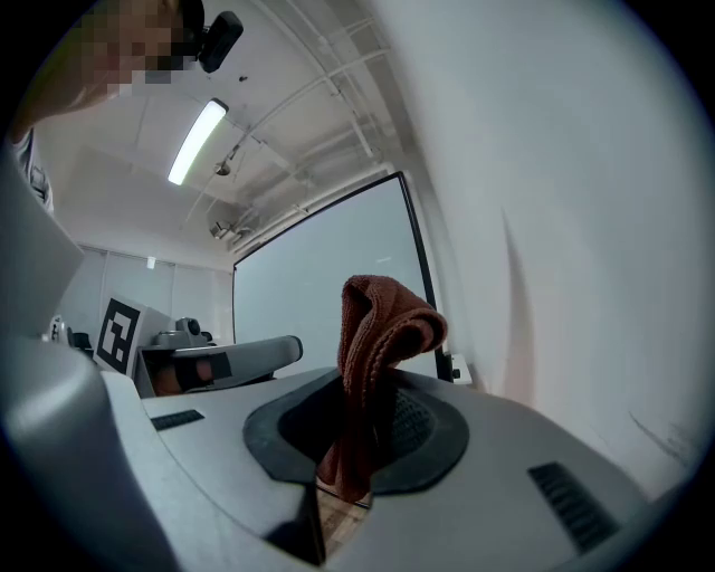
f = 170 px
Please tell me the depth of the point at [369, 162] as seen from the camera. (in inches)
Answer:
I'd say 79.7 in.
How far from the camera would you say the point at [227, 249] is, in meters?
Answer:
It's roughly 3.053 m from the lens.
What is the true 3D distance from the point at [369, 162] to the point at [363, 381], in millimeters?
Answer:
Somewhere around 2602 mm.
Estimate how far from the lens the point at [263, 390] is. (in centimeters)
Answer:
About 6.6 cm.
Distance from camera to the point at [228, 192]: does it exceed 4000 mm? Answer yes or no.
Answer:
no
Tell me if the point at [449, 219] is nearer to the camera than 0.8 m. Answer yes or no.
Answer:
no
